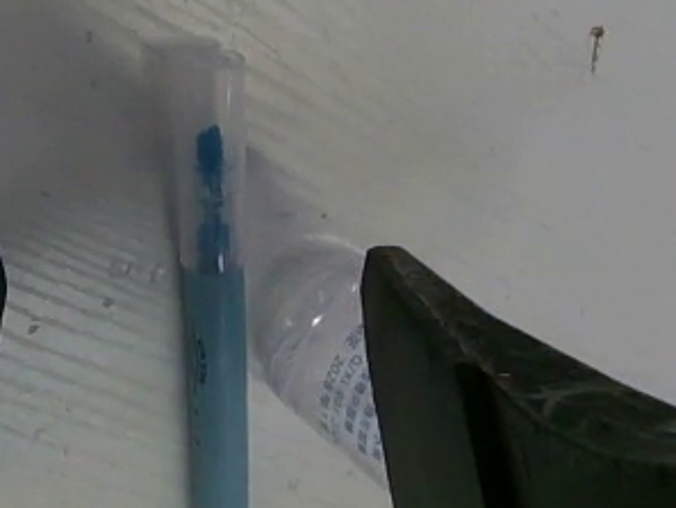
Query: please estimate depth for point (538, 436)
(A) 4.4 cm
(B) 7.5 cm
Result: B
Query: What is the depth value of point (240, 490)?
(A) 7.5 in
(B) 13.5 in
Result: A
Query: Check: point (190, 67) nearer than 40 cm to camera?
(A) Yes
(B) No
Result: A
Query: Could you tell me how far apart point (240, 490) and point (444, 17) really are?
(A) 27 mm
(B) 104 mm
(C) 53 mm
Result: B
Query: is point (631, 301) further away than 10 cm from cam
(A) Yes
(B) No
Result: A
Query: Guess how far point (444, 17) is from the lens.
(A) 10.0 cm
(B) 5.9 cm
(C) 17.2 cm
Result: C
